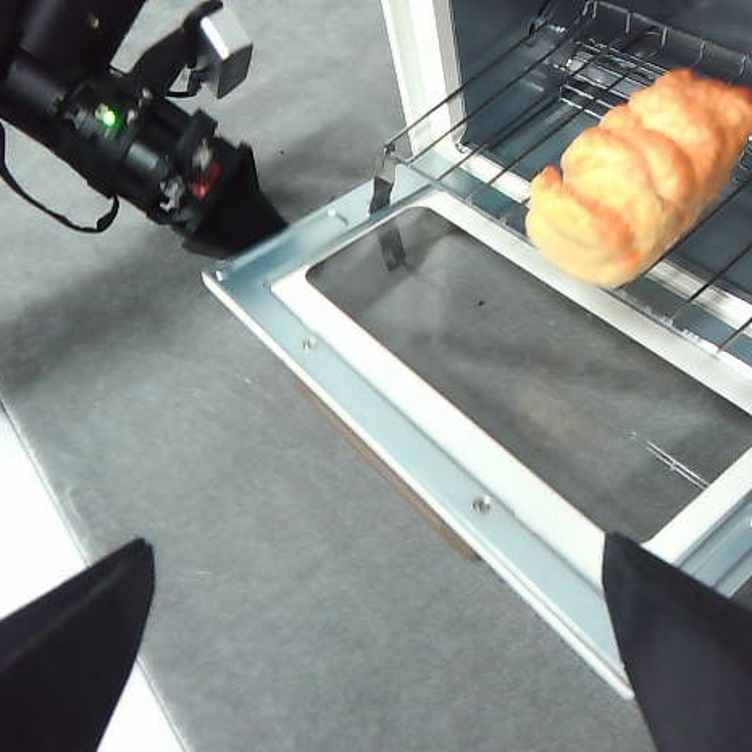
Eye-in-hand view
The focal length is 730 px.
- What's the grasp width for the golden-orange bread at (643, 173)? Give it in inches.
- Something like 2 inches.
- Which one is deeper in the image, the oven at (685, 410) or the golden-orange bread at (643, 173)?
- The oven is further away.
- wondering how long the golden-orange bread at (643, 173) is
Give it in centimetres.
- It comes to about 11 centimetres.
